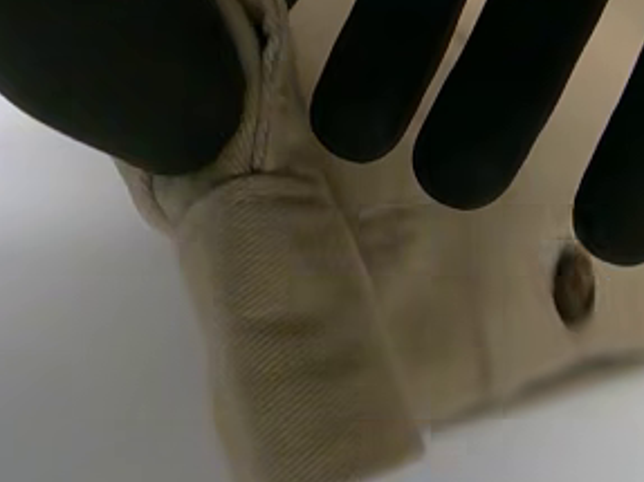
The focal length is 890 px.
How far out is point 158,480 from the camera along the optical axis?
0.229 meters

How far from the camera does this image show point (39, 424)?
0.228 m

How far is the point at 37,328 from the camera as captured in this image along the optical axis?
0.766ft

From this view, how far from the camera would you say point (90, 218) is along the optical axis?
0.243 m

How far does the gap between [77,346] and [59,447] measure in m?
0.026

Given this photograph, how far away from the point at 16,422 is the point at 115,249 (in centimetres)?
5.1

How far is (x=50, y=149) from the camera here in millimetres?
245

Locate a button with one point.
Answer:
[571, 292]

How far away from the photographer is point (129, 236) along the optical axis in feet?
0.798

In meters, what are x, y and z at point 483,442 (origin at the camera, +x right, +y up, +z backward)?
(0.045, -0.056, -0.244)

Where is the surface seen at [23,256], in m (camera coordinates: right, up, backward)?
(-0.079, -0.004, -0.238)

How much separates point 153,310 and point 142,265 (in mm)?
13

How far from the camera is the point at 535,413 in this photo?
9.70 inches

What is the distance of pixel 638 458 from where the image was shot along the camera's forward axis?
0.821 feet
